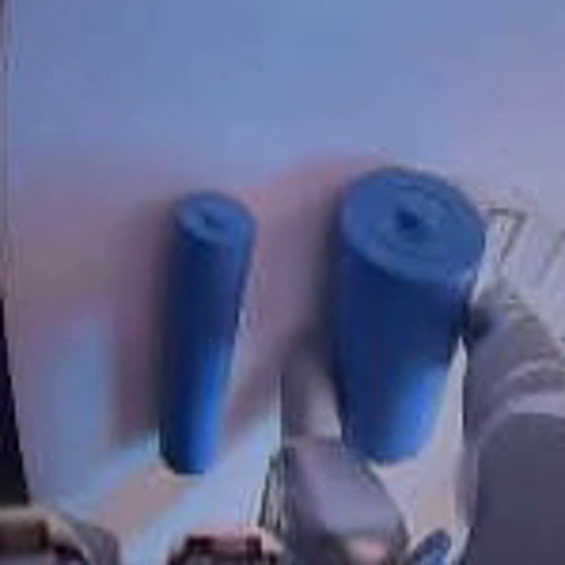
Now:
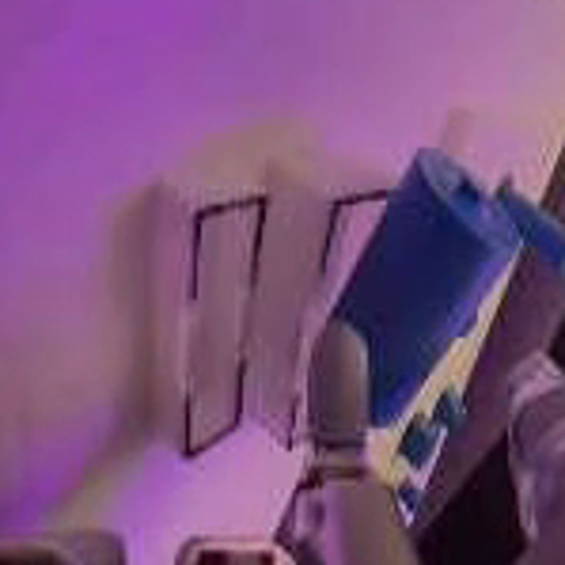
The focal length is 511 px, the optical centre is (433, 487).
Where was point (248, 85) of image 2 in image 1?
[522, 137]
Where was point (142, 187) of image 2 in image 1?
[449, 182]
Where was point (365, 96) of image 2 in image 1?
out of view
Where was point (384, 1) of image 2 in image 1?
out of view
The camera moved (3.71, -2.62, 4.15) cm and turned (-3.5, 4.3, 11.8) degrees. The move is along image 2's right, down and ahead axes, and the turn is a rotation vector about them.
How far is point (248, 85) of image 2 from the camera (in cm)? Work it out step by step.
Match in image 1: (522, 137)
Lens distortion: too large to triangulate
Depth by eye ≈ 9.1 cm
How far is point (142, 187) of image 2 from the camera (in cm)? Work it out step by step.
Match in image 1: (449, 182)
Lens distortion: too large to triangulate
Depth by eye ≈ 8.4 cm
